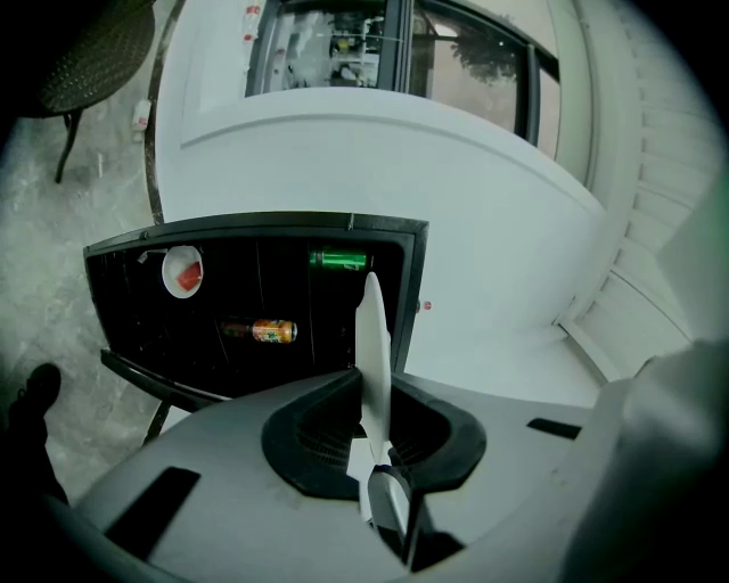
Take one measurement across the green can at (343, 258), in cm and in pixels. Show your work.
True span ≈ 13.1 cm
Opposite edges: (310, 256), (370, 261)
Span in the image = √((370 − 310)² + (261 − 256)²) = 60 px
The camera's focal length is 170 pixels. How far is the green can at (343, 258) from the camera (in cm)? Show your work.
Depth = focal length × true span / span in the image = 170 × 13.1 / 60 = 37.1 cm
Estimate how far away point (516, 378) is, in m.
0.723
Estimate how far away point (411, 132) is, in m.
0.421
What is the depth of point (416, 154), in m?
0.458
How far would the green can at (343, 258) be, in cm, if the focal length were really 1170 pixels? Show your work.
Depth = focal length × true span / span in the image = 1170 × 13.1 / 60 = 255.4 cm
